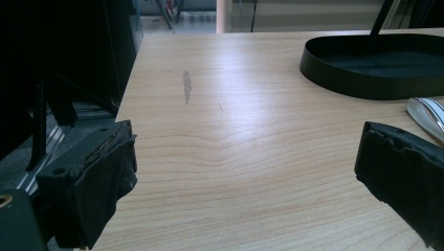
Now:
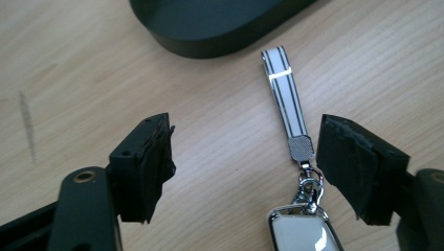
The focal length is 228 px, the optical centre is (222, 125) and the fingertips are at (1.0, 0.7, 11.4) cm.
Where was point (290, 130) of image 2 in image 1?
out of view
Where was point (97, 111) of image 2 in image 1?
[255, 95]
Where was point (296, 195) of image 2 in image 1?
out of view
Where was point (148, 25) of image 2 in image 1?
[313, 62]
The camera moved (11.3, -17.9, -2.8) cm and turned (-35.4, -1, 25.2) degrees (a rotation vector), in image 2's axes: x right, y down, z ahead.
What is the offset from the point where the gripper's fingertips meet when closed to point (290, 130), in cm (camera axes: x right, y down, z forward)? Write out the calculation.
Match in image 1: out of view, so can't triangulate
Estimated depth ≈ 16.3 cm
Right of the camera = (x − centre x) × depth ÷ focal length = (290 − 222) × 16.3 ÷ 228 = 4.9 cm
Down from the camera = (y − centre y) × depth ÷ focal length = (130 − 125) × 16.3 ÷ 228 = 0.4 cm
Offset = (right, down, depth) − fingertips = (4.9, 0.4, 16.3) − (1.0, 0.7, 11.4) = (3.9, -0.3, 4.9) cm
If I closed now, would that point be between the fingertips? no
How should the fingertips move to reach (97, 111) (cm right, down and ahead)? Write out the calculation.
Match in image 1: (255, 95)
Lens distortion: small
Corrected for the turn = (255, 95) rotated by (35.4, 1, -25.2) degrees = (211, -101)
Disparity in y = -101 − 111 = -212 px
Pixels from centre = -101 − 125 = -226 px
Depth = (focal length × move down − pixels from centre × move ahead) ÷ disparity = (228 × (-17.9) − (-226) × (-2.8)) ÷ (-212) = (-4081.2 − 632.8) ÷ (-212) = -4714 ÷ (-212) = 22.2 cm
Right of the camera = (x − centre x) × depth ÷ focal length = (97 − 222) × 22.2 ÷ 228 = -12.2 cm
Down from the camera = (y − centre y) × depth ÷ focal length = (111 − 125) × 22.2 ÷ 228 = -1.4 cm
Offset = (right, down, depth) − fingertips = (-12.2, -1.4, 22.2) − (1.0, 0.7, 11.4) = (-13.2, -2.1, 10.8) cm
If I closed now, would that point be between the fingertips? no
